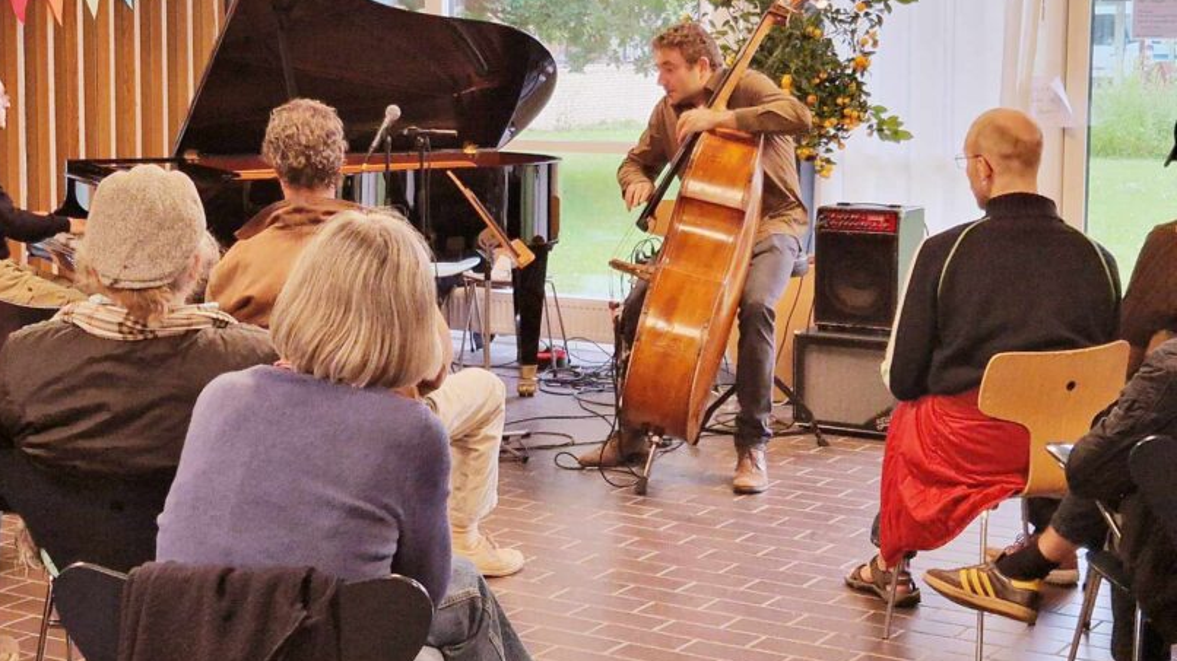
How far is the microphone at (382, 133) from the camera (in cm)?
630.9
